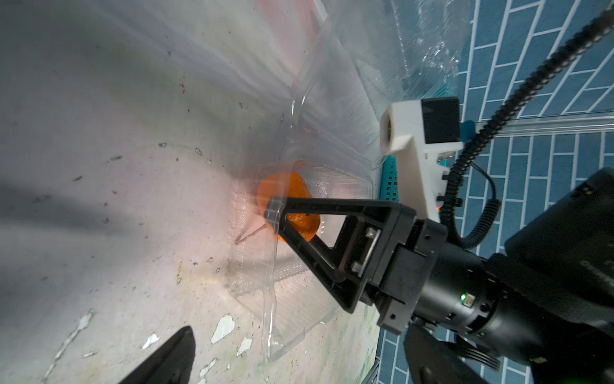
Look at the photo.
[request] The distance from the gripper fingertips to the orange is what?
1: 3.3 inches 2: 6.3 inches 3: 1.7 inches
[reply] 1: 3.3 inches
